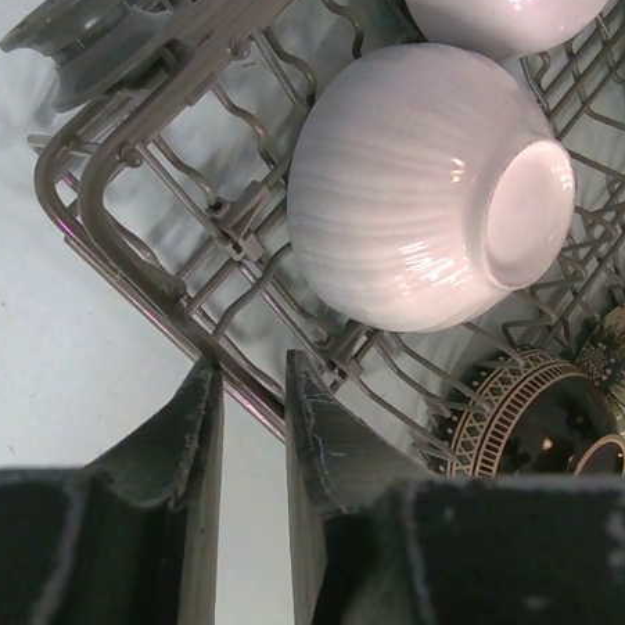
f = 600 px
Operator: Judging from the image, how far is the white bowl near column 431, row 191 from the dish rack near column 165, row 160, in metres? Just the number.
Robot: 0.092
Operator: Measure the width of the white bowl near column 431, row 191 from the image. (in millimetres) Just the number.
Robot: 101
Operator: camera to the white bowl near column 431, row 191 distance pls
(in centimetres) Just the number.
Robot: 19.7
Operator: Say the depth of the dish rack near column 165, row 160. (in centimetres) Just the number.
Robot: 21.1
